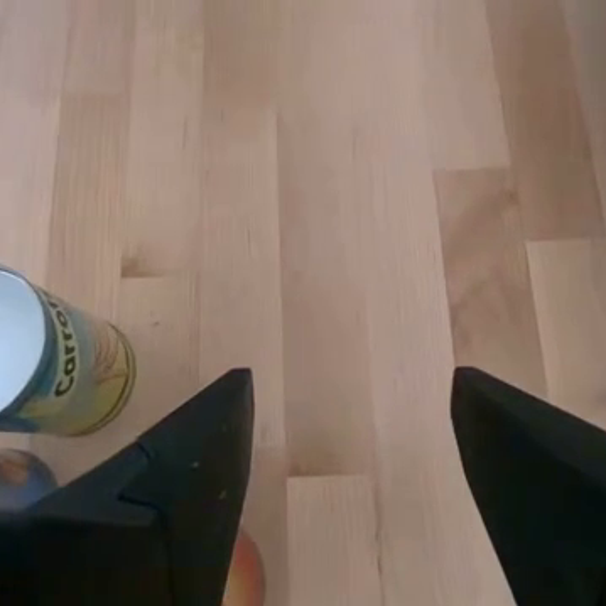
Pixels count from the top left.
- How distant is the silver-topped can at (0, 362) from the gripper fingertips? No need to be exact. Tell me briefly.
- Around 7 inches, I'd say.
